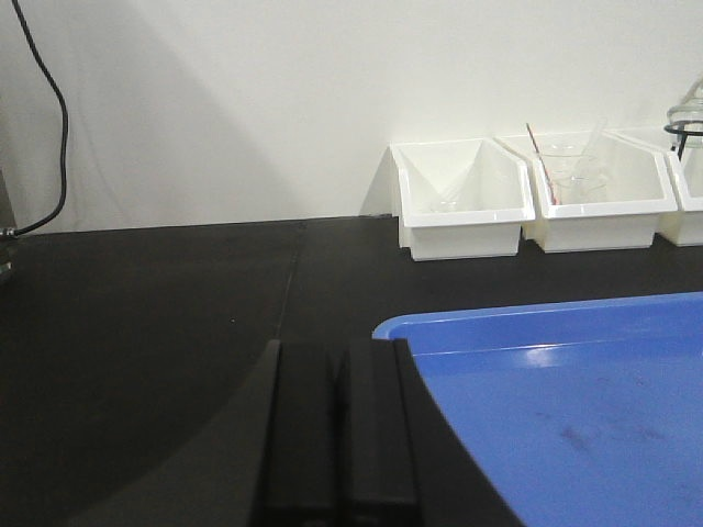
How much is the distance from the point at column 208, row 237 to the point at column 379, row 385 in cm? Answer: 75.2
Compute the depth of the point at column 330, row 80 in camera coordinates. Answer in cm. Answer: 80.0
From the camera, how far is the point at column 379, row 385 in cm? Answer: 9.5
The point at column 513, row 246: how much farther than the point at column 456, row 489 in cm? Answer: 59.3
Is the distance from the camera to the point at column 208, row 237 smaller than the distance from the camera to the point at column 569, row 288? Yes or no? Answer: no
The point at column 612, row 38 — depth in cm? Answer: 78.7
